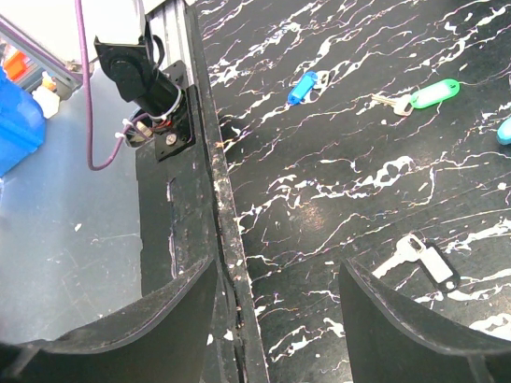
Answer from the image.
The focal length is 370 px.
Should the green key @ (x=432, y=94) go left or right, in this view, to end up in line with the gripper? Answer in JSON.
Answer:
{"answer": "left"}
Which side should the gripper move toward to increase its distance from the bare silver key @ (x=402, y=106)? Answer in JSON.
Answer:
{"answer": "left"}
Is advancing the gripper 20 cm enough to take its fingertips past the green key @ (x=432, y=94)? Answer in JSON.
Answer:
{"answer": false}
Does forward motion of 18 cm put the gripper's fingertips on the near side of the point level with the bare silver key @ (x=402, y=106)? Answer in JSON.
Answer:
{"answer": true}
